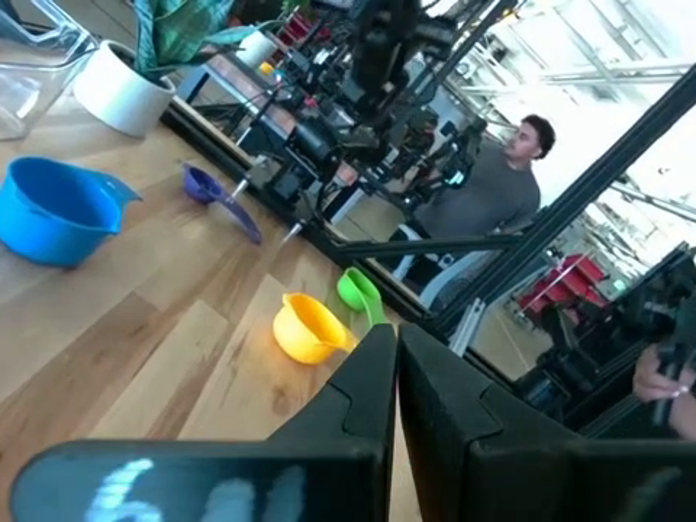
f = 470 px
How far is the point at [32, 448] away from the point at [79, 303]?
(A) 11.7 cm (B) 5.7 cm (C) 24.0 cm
A
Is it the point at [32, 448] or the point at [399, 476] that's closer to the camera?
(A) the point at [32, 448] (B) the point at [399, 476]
A
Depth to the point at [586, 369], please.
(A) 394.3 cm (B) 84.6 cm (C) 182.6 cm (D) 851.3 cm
B
